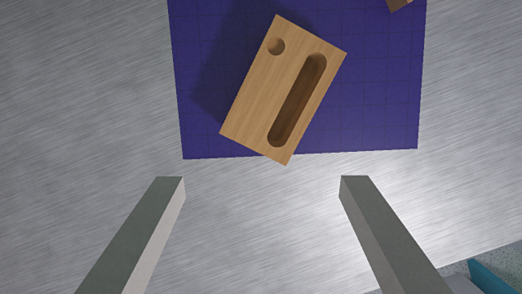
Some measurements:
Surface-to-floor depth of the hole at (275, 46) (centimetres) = 1.4 cm
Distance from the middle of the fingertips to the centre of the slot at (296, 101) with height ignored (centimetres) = 6.3 cm
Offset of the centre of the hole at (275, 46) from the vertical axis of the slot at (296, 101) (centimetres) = 8.3 cm
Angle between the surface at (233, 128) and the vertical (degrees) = 90 deg
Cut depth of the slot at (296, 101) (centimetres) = 6.1 cm
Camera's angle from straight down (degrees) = 11 deg
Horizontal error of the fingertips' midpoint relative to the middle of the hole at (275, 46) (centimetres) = 11.0 cm
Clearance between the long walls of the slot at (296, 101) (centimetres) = 3.1 cm
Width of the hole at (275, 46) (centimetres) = 2.5 cm
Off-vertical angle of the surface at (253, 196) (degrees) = 90 deg
